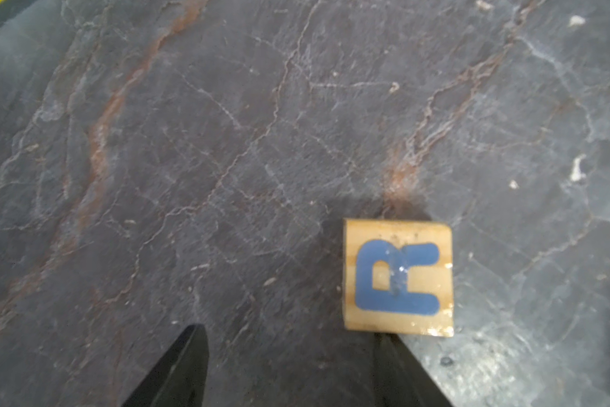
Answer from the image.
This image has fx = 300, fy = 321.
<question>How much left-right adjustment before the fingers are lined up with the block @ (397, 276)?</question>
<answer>right 31 mm</answer>
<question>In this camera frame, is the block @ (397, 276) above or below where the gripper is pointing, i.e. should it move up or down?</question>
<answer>up</answer>
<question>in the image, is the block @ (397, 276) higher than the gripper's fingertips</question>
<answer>yes</answer>
